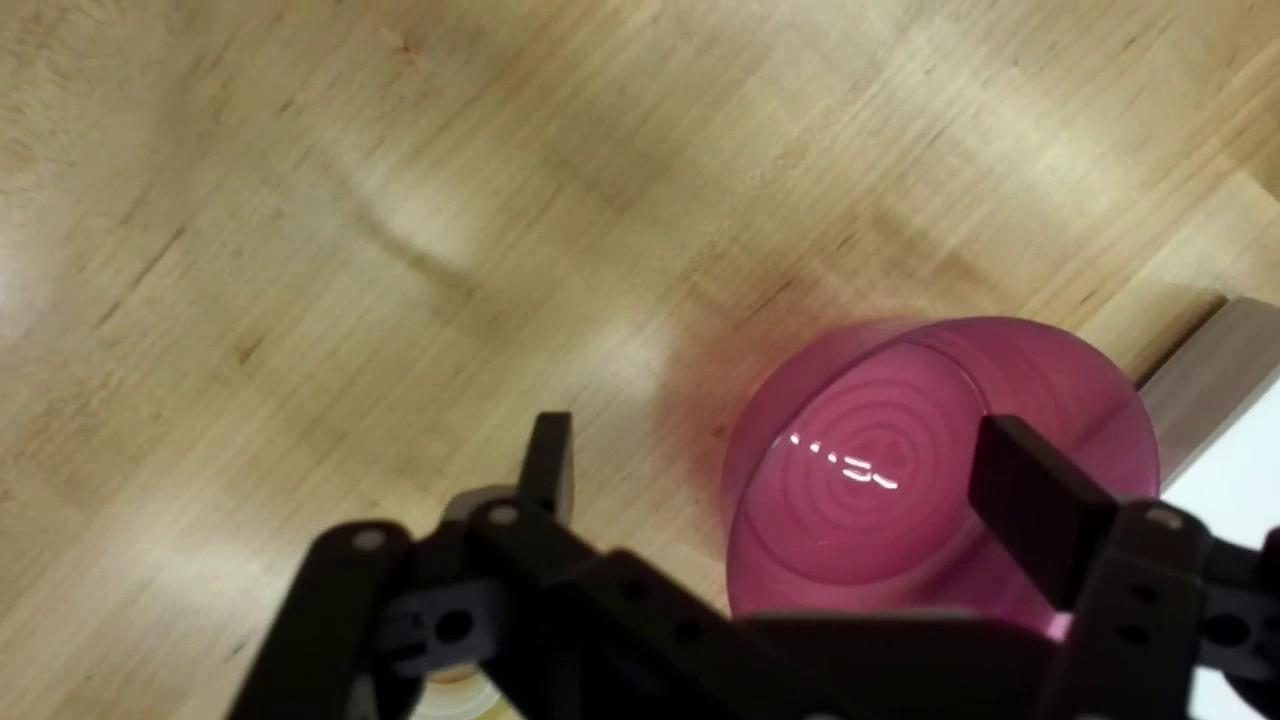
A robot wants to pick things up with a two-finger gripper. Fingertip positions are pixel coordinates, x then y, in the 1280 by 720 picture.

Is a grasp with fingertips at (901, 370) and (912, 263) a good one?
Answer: Yes

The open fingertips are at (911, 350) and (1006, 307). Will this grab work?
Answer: No

